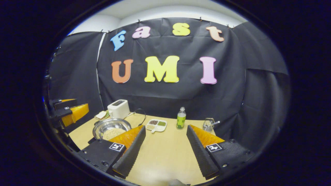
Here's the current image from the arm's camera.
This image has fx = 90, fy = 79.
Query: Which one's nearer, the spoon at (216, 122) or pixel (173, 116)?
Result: The spoon at (216, 122)
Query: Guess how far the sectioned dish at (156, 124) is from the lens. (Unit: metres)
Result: 0.628 metres
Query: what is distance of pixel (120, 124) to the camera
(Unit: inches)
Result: 19.7 inches
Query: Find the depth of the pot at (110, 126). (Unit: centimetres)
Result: 45.3 centimetres
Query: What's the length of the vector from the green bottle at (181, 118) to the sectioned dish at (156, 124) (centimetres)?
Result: 21.7 centimetres
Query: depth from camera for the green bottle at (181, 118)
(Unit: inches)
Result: 22.0 inches
